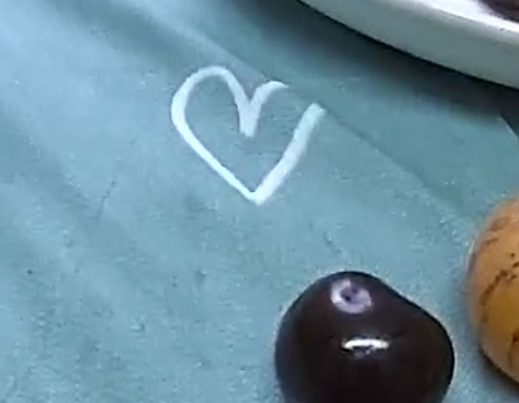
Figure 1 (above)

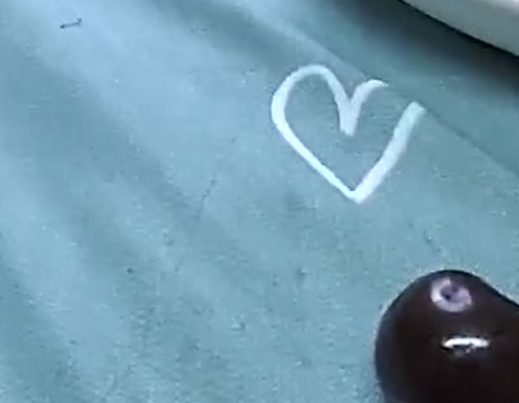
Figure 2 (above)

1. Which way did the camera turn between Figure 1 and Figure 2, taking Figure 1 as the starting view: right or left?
left
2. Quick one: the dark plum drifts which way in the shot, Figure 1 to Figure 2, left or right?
right
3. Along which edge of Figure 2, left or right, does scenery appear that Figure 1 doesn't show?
left
